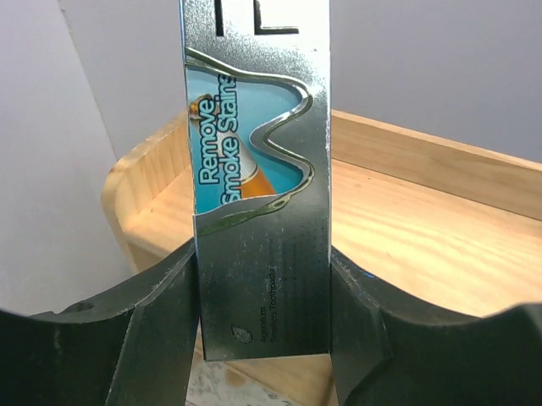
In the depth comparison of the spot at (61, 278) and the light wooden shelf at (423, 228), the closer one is the light wooden shelf at (423, 228).
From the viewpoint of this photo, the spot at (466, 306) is 25.5 cm away.
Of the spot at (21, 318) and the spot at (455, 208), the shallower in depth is the spot at (21, 318).
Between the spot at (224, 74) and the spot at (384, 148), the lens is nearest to the spot at (224, 74).
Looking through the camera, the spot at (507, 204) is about 32.0 cm away.
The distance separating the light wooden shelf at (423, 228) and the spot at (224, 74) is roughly 26.7 cm.
